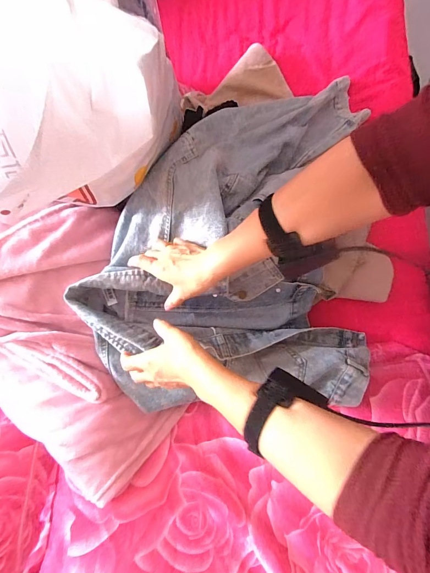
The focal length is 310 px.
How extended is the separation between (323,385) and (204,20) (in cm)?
81.6

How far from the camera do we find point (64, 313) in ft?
1.73

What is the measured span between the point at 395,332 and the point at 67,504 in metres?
0.65

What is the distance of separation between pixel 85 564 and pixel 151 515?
0.11m

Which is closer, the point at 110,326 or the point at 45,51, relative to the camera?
the point at 45,51

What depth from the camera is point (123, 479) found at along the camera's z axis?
46.1 cm

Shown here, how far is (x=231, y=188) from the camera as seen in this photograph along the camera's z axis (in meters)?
0.49

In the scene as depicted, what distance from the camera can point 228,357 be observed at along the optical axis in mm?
500

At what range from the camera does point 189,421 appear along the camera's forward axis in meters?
0.51

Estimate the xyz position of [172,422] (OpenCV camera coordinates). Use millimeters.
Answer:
(-70, 222, 507)

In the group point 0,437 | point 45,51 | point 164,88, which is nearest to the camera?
point 45,51

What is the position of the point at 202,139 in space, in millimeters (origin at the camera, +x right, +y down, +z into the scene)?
(-21, -238, 503)

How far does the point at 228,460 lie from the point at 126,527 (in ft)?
0.59

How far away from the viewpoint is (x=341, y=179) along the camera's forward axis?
26.3 centimetres

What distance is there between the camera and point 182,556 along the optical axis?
45.4 cm

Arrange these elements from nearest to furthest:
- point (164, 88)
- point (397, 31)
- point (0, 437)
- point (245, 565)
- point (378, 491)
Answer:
1. point (378, 491)
2. point (164, 88)
3. point (245, 565)
4. point (0, 437)
5. point (397, 31)

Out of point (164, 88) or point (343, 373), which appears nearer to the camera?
point (164, 88)

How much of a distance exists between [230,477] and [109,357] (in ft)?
0.88

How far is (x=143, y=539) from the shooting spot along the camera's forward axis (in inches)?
18.18

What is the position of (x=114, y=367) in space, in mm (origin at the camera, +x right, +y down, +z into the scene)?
(-157, 127, 484)

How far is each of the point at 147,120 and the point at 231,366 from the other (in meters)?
0.39

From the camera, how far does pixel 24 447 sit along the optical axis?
0.52 meters

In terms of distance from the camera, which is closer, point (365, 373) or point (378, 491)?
point (378, 491)
